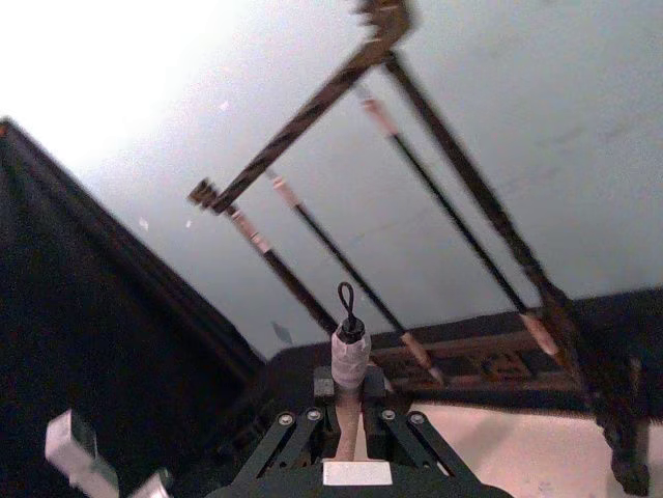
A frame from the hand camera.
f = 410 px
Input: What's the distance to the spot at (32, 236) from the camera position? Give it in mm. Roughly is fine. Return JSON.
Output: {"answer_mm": 933}
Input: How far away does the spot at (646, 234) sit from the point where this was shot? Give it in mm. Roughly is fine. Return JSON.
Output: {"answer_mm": 372}
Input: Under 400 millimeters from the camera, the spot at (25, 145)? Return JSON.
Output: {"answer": false}
